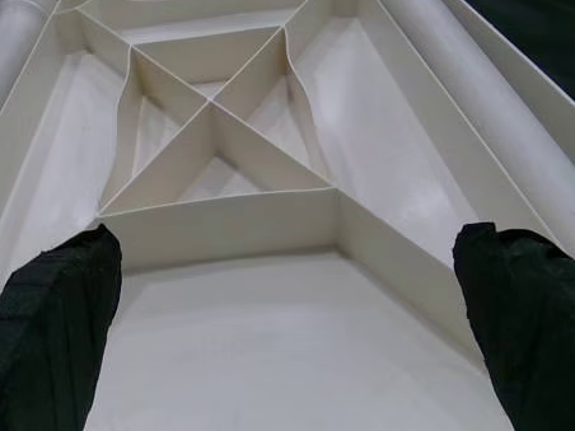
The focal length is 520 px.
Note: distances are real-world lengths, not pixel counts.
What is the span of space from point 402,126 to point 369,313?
127mm

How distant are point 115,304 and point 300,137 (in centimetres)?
19.4

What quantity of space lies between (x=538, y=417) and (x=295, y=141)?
212 millimetres

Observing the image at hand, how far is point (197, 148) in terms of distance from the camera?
25.8 cm

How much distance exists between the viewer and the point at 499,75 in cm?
26.9

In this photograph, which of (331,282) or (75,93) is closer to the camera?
(331,282)

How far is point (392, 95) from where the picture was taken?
0.310 m

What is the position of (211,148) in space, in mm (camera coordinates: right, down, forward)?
(-39, -35, 267)

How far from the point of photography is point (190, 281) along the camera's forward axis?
21.7 cm

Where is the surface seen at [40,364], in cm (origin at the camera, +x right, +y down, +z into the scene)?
(-3.3, 2.0, 6.7)

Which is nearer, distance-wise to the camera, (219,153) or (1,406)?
(1,406)

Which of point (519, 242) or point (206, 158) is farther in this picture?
point (206, 158)

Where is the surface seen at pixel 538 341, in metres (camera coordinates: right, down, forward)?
(0.036, 0.018, 0.079)

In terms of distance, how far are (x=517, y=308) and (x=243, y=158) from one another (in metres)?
0.188

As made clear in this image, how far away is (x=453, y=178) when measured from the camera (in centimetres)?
25.4

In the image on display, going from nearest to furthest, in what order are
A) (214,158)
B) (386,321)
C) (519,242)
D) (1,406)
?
1. (1,406)
2. (519,242)
3. (386,321)
4. (214,158)

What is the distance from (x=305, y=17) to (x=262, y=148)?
0.476 ft

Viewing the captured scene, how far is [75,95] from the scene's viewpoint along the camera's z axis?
1.102 feet

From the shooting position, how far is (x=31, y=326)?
0.066m

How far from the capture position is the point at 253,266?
0.725 feet

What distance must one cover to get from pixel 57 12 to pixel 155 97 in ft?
0.468

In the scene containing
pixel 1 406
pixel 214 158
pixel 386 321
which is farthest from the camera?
pixel 214 158

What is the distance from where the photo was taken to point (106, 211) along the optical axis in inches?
8.17
